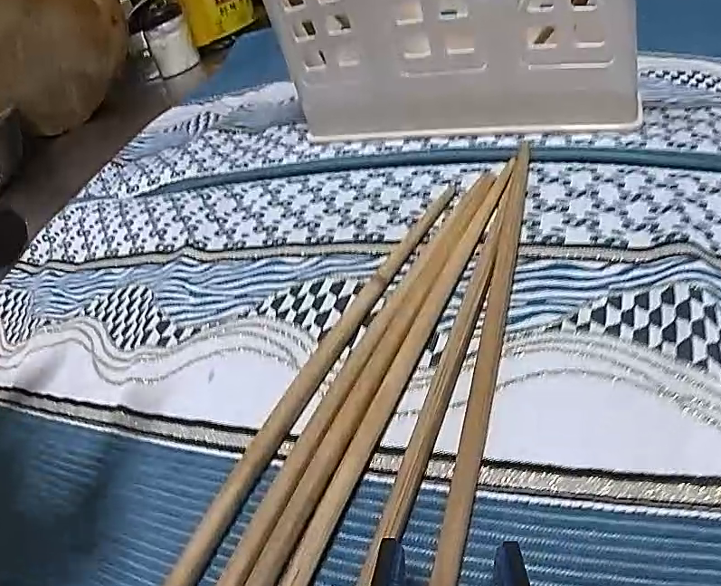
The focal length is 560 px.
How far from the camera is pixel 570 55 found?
240 millimetres

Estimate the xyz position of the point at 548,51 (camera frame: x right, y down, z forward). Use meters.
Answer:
(0.084, -0.121, 0.242)

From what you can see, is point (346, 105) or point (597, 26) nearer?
point (597, 26)

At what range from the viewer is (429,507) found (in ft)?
0.476

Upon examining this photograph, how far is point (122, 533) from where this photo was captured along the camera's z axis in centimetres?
17.3

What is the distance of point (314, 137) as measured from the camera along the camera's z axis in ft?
1.097

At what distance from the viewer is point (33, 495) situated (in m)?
0.201

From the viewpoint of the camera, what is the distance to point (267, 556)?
14.4cm

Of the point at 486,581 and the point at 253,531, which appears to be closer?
the point at 486,581

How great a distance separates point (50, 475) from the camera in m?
0.207

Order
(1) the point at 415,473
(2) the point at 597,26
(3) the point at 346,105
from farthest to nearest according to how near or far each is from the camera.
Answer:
(3) the point at 346,105 > (2) the point at 597,26 > (1) the point at 415,473

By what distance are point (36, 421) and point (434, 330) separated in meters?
0.197

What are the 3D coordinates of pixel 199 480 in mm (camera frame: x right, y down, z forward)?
(-57, 61, 178)

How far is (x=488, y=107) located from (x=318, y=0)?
10.6 cm

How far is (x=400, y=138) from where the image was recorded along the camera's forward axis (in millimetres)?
305

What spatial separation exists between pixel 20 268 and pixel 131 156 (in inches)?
5.39

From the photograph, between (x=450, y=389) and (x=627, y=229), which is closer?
(x=450, y=389)

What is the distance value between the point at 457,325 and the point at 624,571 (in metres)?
0.099

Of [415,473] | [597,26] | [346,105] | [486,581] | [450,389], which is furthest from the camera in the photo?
[346,105]

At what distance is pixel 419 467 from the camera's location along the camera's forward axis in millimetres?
151

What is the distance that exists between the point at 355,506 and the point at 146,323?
150 mm

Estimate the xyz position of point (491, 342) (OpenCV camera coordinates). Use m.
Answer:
(0.043, 0.016, 0.181)

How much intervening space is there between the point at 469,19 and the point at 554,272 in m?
0.136
